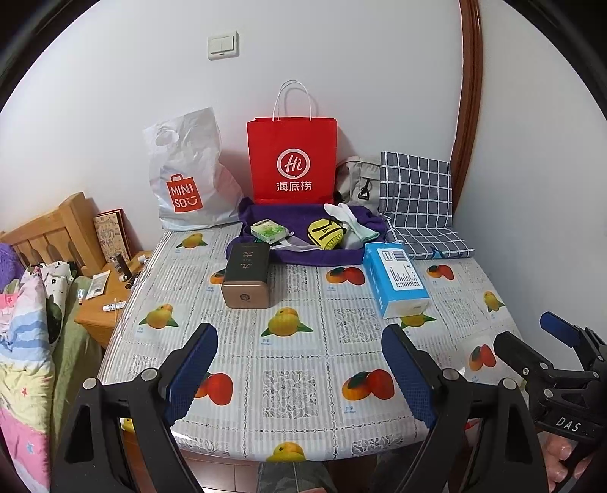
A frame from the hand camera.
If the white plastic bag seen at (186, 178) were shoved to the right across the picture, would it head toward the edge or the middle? the middle
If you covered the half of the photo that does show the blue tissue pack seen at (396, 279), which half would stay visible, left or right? left
